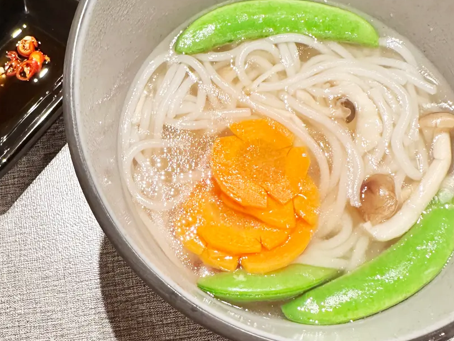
<question>Please report the distance between the lens and the mushroom cap located at (442, 123). [cm] Just the number.</question>
<answer>23</answer>
<question>Where along the depth axis is the shimeji mushroom located at (428, 181), counting from the camera, in cm? Just the number.</question>
<answer>23</answer>
<question>Tell me the distance from the viewpoint to the noodle soup. [cm] Just the number.</question>
<answer>22</answer>
<question>Who is nearer to the camera, the carrot slice located at (279, 251) or the green snap pea located at (274, 24)?</question>
<answer>carrot slice</answer>
<question>Check whether the distance from the camera to the spot at pixel (209, 22) exceeds 49 cm. Return a boolean.</question>
<answer>false</answer>
<question>Let me know the depth of the spot at pixel (399, 173). [cm] Just the number.</question>
<answer>23</answer>
<question>Tell me the distance between the camera and the spot at pixel (39, 125). [cm] Just the number.</question>
<answer>25</answer>
